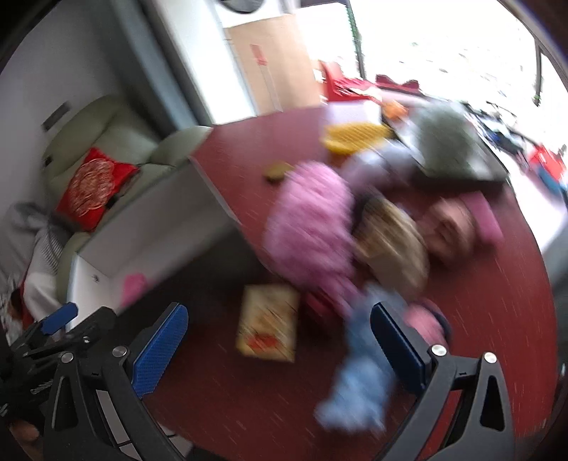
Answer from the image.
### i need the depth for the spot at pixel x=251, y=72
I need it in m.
1.154m.

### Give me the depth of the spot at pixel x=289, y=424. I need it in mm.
153mm.

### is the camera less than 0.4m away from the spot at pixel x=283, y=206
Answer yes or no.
Yes.

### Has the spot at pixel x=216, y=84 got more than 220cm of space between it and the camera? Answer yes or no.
No.

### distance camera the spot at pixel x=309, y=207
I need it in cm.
20.9cm.

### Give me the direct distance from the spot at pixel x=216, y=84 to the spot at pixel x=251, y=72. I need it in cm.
43.8cm.

